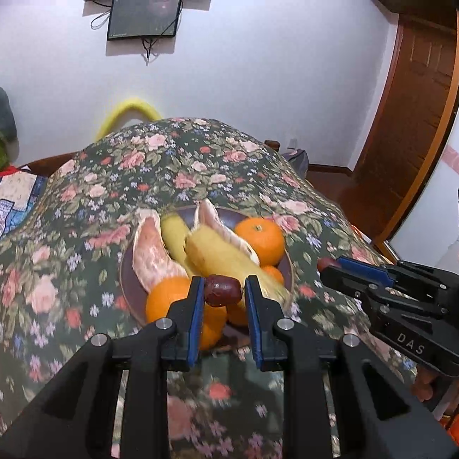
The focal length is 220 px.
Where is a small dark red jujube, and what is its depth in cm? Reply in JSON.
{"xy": [223, 290], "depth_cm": 12.1}
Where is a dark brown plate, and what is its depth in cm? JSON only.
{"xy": [127, 278], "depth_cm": 20.8}
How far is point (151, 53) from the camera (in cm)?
91.4
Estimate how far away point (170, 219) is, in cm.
25.2
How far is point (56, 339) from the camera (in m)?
0.14
